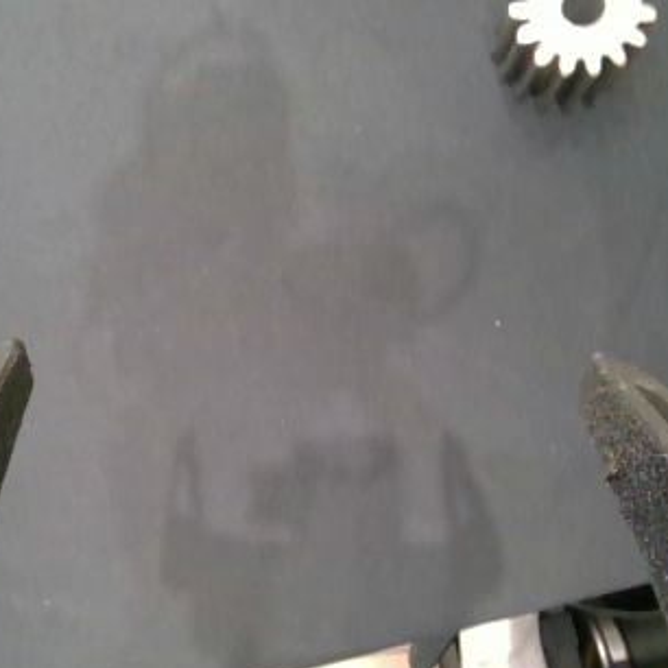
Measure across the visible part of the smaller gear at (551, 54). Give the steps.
Physical span ≈ 4.9 cm
Edge pixels: (494, 54), (625, 54)
Span in pixels = 625 − 494 = 131 px
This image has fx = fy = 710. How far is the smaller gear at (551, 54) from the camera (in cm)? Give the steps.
Depth = focal length × physical span ÷ span in pixels = 710 × 4.9 ÷ 131 = 26.6 cm
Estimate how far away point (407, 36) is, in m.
0.293
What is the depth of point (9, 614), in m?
0.301
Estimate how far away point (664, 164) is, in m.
0.281
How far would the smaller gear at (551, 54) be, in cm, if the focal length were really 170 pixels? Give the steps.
Depth = focal length × physical span ÷ span in pixels = 170 × 4.9 ÷ 131 = 6.4 cm
